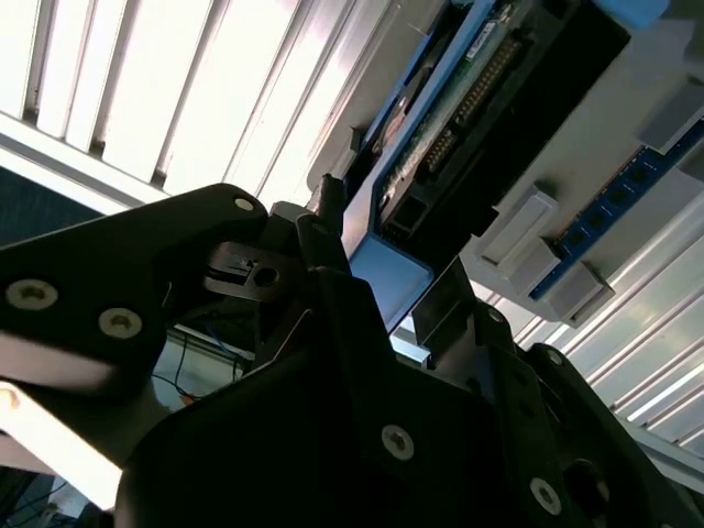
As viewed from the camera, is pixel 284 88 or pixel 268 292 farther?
pixel 284 88

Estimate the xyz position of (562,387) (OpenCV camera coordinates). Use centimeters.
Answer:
(5.4, 3.3, 11.1)

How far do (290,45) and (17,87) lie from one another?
0.533 feet

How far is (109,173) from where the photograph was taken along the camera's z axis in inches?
10.82

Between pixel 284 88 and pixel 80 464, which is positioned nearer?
pixel 80 464

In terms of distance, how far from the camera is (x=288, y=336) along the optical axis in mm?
96

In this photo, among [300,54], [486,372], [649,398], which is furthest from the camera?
[649,398]

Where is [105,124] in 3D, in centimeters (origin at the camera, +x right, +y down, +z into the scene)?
(-14.8, -8.2, 26.0)

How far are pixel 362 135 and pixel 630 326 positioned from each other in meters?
0.243

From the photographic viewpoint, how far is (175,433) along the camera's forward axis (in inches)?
2.35

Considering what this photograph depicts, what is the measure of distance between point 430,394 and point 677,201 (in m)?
0.258

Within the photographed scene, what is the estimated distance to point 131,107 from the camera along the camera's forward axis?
25.3 cm

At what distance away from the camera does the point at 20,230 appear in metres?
1.251

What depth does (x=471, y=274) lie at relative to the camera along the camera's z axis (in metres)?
0.290

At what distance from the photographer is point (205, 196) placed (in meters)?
0.105

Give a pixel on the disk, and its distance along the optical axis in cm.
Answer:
(386, 275), 11.9 cm

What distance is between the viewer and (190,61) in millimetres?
238

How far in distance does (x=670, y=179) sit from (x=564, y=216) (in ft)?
0.198
